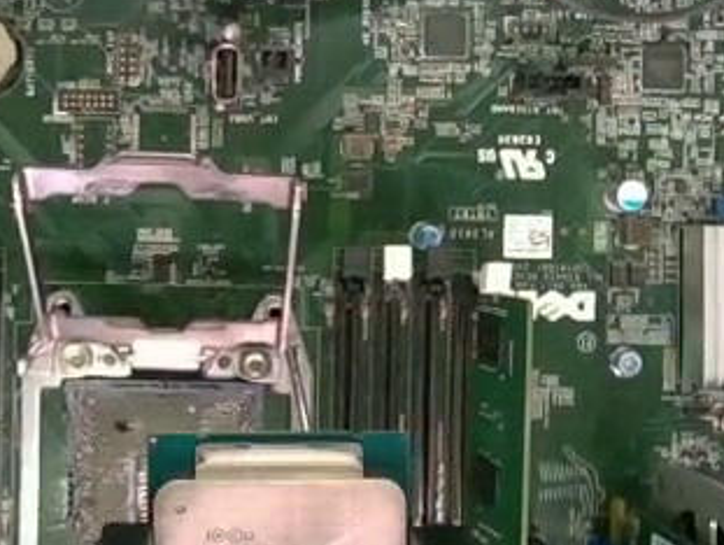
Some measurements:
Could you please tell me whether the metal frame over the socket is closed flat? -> No, the metal frame is open.
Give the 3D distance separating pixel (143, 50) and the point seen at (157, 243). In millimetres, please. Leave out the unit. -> 51
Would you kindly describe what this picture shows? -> A processor is held over the open socket of a green computer motherboard, with memory slots and other electronic parts around it.
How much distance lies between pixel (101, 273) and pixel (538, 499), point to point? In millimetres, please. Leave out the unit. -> 129
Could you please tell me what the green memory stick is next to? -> It is next to the empty black memory slots.
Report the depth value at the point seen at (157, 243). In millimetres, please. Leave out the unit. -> 239
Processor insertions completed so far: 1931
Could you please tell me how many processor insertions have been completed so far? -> 1931 insertions
